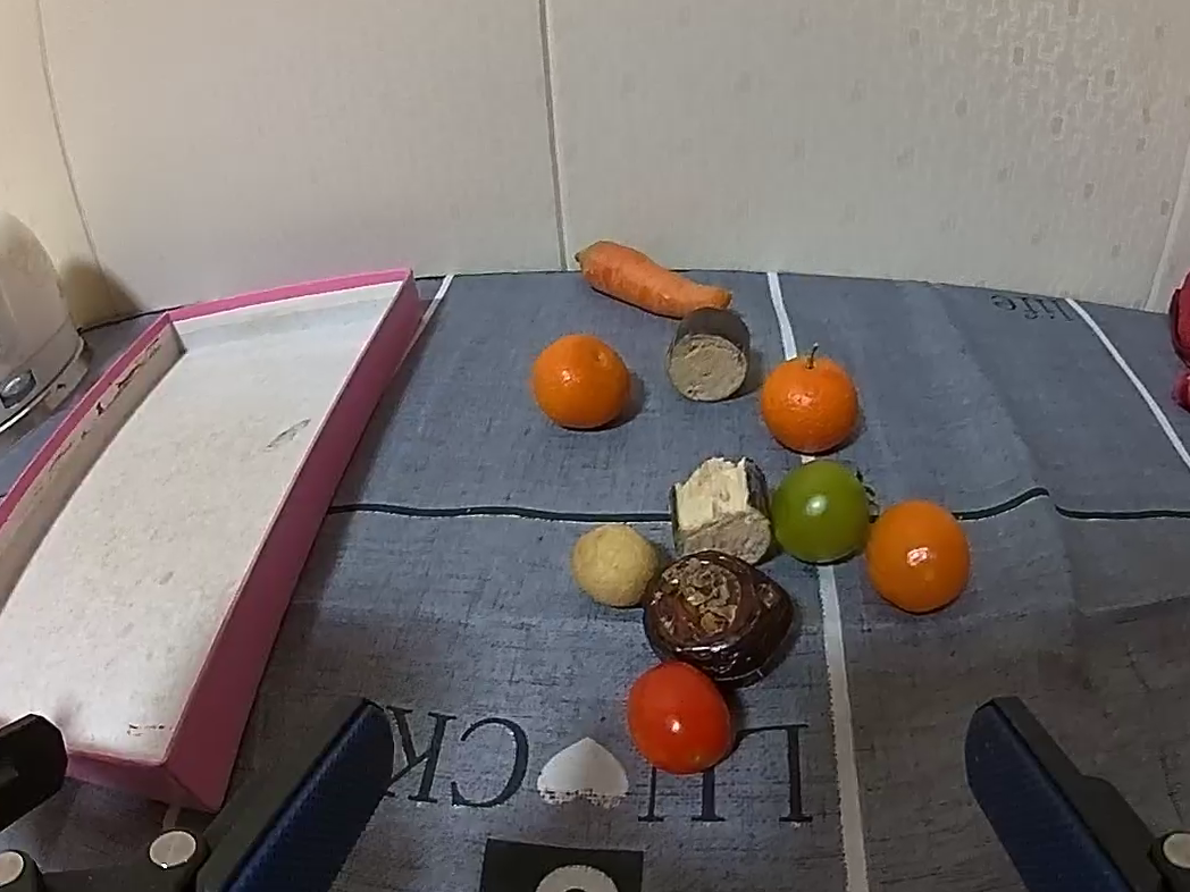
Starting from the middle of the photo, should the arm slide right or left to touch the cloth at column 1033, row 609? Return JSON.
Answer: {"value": "right"}
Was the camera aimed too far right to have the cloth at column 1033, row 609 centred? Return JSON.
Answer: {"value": "no"}
